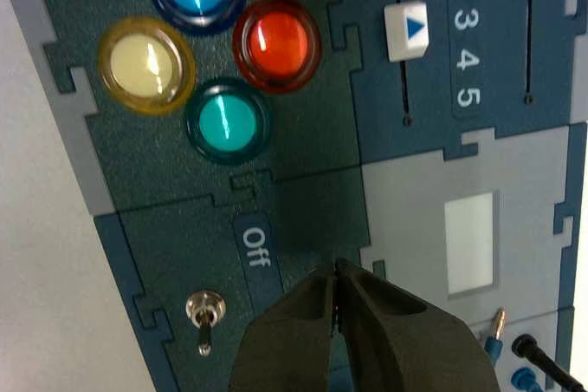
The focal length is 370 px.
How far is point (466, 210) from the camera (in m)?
0.167
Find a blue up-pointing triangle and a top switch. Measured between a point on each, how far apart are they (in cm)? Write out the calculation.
Blue up-pointing triangle: pixel (416, 25), depth ≈ 12.5 cm
Top switch: pixel (400, 42), depth ≈ 12.8 cm
Difference across the image ≈ 0.6 cm
Depth difference = 12.8 - 12.5 = 0.3 cm
Total distance = sqrt(difference across the image^2 + depth difference^2) = sqrt(0.6^2 + 0.3^2) = 0.7 cm
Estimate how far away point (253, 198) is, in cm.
14.8
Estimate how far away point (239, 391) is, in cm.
6.9
